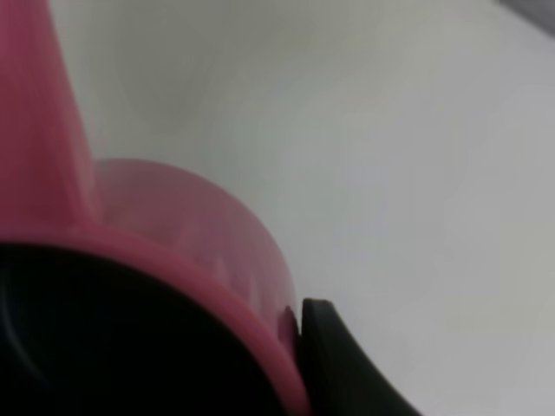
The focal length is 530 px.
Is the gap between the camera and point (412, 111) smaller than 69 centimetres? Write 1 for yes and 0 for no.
1

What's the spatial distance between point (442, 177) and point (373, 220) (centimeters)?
4.8

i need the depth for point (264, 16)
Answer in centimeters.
31.6

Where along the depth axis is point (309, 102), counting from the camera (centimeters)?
31.6

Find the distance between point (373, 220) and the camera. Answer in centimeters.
31.5

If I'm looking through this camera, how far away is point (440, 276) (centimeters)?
31.3

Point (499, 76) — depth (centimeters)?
31.2

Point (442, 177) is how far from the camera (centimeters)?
31.4

